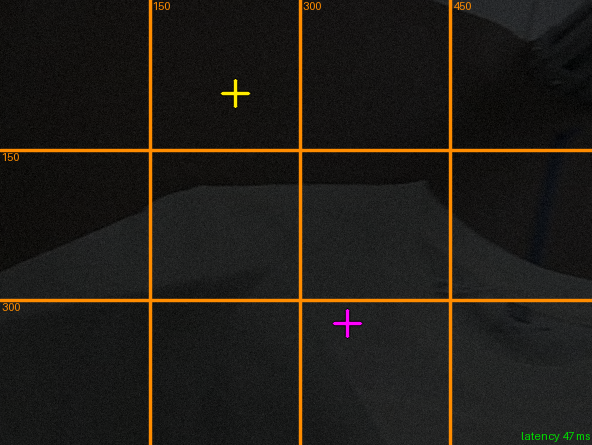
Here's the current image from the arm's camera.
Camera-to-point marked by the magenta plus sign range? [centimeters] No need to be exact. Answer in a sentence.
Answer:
It's 45 centimetres away.
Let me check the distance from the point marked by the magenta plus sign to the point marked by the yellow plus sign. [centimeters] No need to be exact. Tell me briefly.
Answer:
15 centimetres or so.
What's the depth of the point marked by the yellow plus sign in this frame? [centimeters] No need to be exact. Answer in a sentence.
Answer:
It's about 47 centimetres away.
